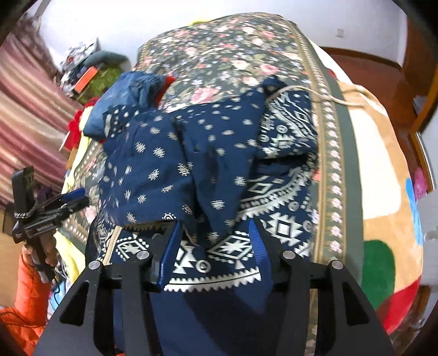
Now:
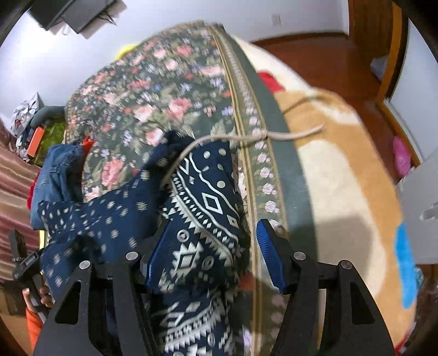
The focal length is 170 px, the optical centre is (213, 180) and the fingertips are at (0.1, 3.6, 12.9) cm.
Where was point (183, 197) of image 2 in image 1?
[280, 111]
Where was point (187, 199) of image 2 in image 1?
[284, 113]
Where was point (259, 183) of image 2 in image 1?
[326, 121]
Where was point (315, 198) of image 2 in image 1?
[358, 136]
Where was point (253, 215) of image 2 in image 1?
[321, 135]
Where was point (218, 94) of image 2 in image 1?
[297, 70]
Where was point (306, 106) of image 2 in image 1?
[356, 94]
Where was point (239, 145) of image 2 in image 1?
[314, 100]
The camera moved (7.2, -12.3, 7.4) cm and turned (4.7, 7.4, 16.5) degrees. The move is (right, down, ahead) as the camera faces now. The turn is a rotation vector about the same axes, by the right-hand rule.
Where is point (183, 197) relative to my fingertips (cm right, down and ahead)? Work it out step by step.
In image 1: (280, 111)
Lens distortion: too large to triangulate
Estimated depth ≈ 17.2 cm
Right of the camera ≈ -3.2 cm
Down from the camera ≈ 1.8 cm
From the fingertips = (right, down, depth) − fingertips = (-3.2, 1.8, 17.2) − (0.1, 3.6, 12.9) = (-3.3, -1.8, 4.3) cm
Between the fingers? no
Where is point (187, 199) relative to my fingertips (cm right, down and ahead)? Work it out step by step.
In image 1: (284, 113)
Lens distortion: too large to triangulate
Estimated depth ≈ 16.8 cm
Right of the camera = (x − centre x) × depth / focal length = (187 − 213) × 16.8 / 170 = -2.6 cm
Down from the camera = (y − centre y) × depth / focal length = (199 − 180) × 16.8 / 170 = 1.9 cm
From the fingertips = (right, down, depth) − fingertips = (-2.6, 1.9, 16.8) − (0.1, 3.6, 12.9) = (-2.7, -1.7, 3.9) cm
Between the fingers? no
